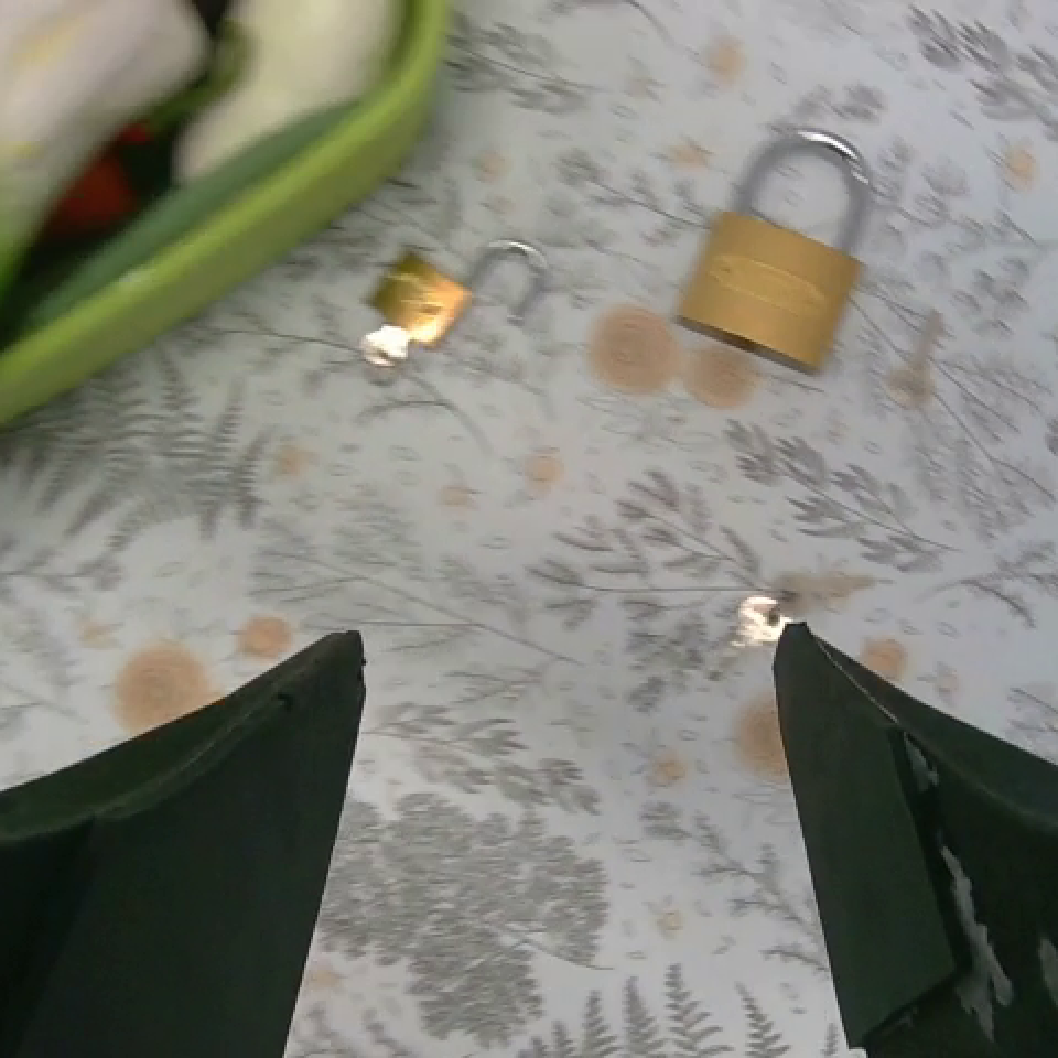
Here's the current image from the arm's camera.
Question: Before I do anything, I need to know how wide the brass padlock at (770, 287) is. Report lengths in cm. Number only.
Answer: 6

Question: Report the depth value at the green bowl at (292, 203). Report lengths in cm. Number only.
Answer: 33

